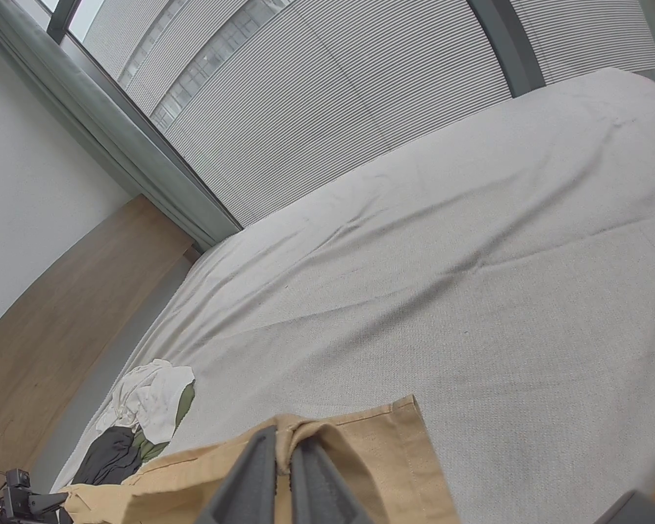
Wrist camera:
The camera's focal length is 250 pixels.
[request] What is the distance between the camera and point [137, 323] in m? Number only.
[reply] 0.889
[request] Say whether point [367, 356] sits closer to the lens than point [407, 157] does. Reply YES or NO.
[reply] YES
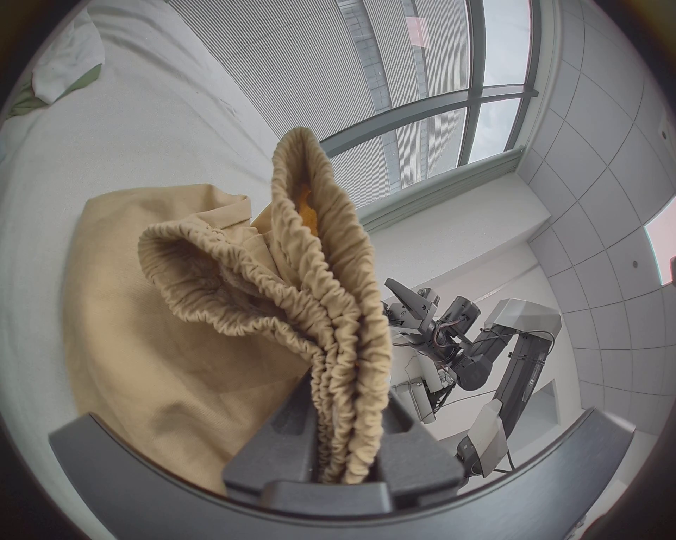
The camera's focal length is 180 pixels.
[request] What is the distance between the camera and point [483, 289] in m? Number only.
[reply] 2.058
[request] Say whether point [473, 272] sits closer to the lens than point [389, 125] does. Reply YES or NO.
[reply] NO
